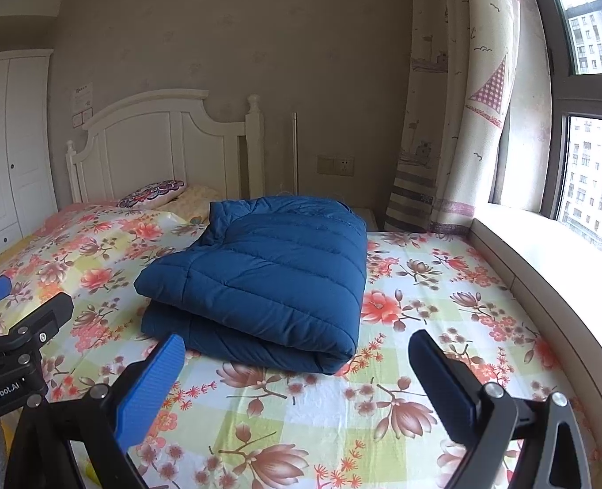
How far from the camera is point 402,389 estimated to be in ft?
0.836

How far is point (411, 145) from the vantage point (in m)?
0.954

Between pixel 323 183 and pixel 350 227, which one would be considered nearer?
pixel 350 227

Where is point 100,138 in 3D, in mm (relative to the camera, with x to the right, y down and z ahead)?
(-1379, -755, 1427)

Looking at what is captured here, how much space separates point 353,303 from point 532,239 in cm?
54.9

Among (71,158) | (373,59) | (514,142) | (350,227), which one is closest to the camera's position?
(350,227)

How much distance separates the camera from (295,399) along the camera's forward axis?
25.0 centimetres

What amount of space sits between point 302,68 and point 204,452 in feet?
4.707

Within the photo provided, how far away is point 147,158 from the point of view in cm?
143.3

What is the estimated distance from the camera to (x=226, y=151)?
1.355 metres

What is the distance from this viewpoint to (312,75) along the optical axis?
1.164m

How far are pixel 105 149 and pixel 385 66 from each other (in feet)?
5.837

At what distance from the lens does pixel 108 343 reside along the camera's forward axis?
1.040 ft

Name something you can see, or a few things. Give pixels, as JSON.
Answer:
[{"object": "window sill", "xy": [554, 267]}]

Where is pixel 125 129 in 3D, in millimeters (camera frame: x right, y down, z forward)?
(-1100, -745, 1375)

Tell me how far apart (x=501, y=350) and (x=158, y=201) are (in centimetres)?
132.3

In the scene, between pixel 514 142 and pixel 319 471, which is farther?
pixel 514 142

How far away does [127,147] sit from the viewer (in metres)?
1.420
